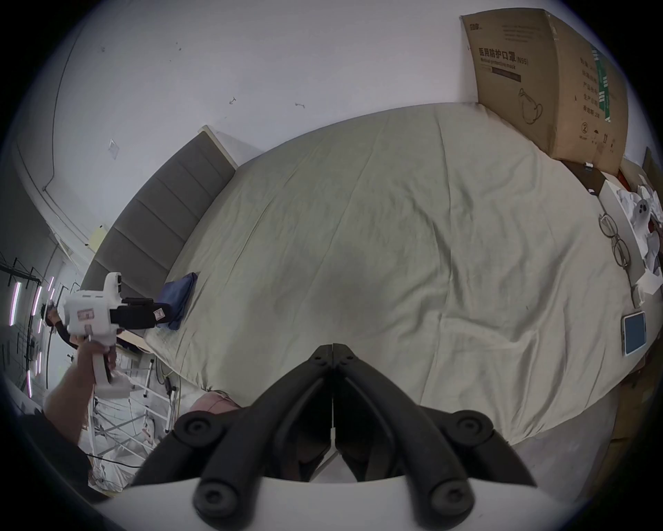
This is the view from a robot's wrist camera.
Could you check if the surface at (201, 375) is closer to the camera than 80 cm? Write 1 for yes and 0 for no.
1
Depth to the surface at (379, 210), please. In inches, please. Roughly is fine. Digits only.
15
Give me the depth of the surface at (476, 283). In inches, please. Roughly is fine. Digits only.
9
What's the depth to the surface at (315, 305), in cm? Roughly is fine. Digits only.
32
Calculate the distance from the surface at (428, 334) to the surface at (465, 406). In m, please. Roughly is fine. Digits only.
0.11
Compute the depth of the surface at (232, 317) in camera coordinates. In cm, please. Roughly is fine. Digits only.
38
